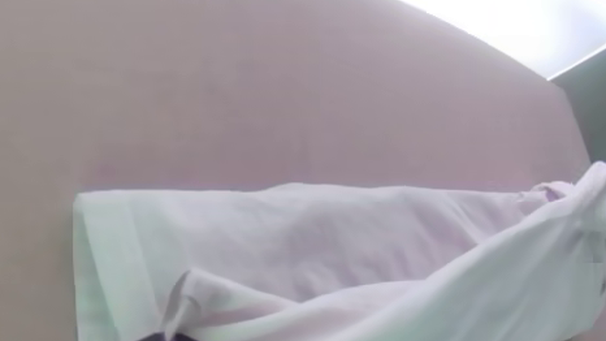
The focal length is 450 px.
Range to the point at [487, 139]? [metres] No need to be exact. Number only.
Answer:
0.47
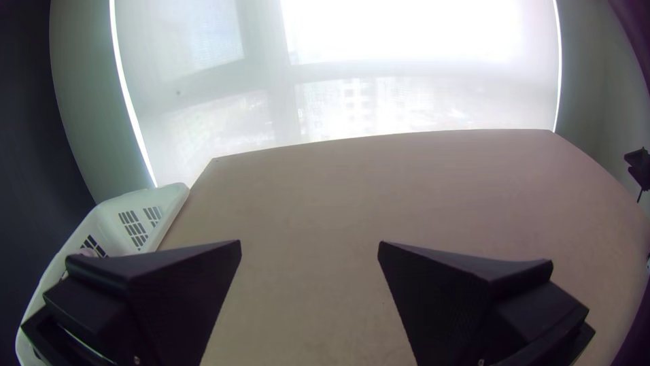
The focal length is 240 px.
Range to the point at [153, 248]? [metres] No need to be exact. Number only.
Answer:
0.27
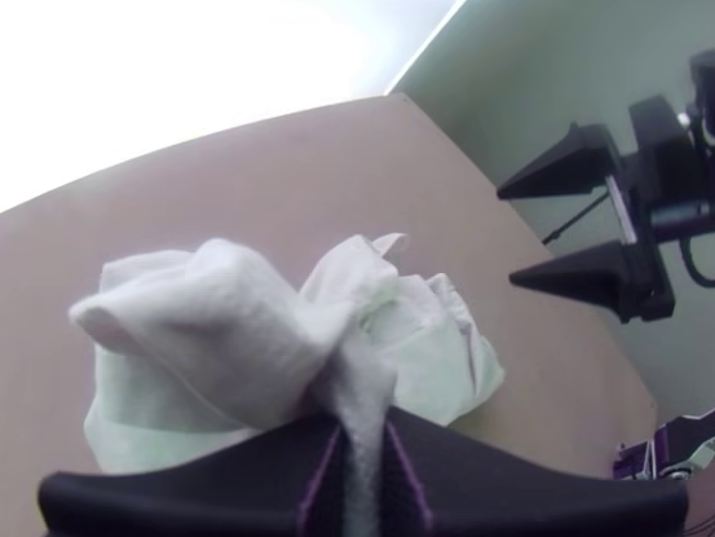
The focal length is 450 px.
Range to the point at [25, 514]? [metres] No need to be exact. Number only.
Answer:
0.18
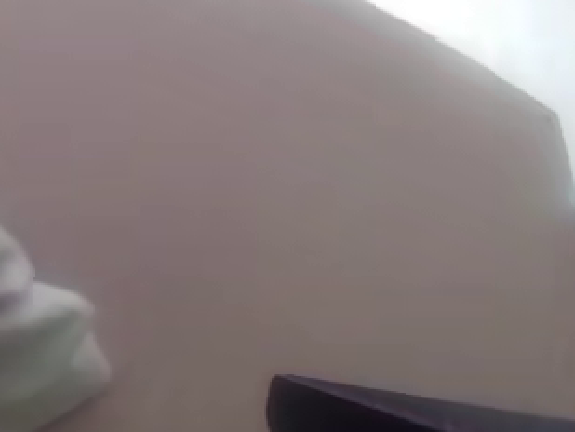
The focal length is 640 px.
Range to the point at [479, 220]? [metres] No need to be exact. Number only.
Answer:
0.44
